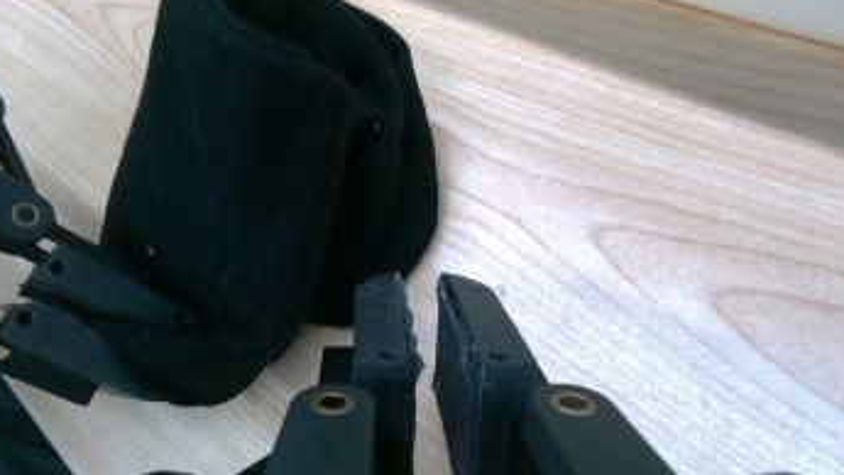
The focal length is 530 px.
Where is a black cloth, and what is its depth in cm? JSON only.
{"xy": [275, 199], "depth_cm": 10.9}
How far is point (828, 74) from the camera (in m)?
0.123
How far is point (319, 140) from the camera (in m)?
0.097
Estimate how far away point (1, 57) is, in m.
0.240
